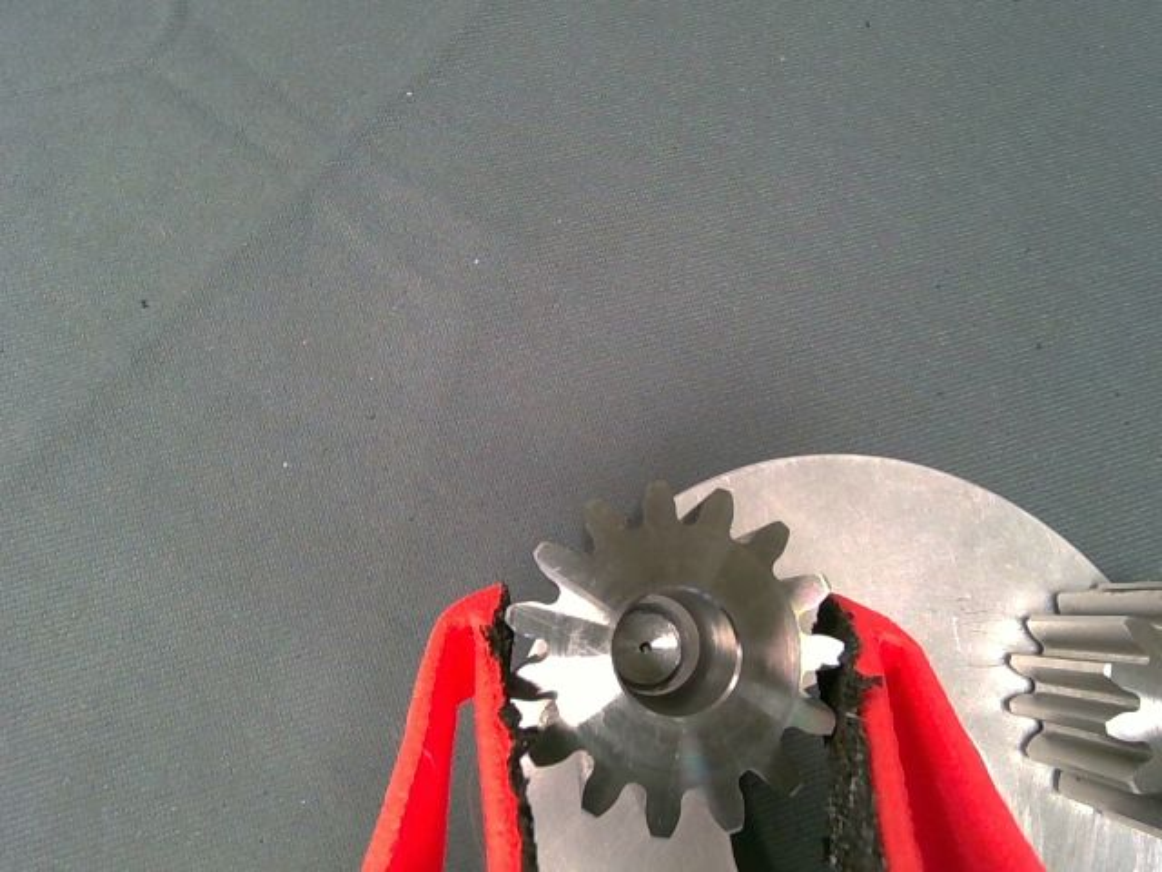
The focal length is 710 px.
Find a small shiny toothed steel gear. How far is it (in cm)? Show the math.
Position in the image: (676, 658)
Edge pixels: (650, 488), (701, 789)
Span in pixels = sqrt((701 - 650)^2 + (789 - 488)^2) = 305 px
True span: about 3.6 cm
Distance = focal length * true span / span in pixels = 710 * 3.6 / 305 = 8.4 cm
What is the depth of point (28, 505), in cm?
13.7
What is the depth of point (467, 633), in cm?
8.3
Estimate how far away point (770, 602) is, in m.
0.086
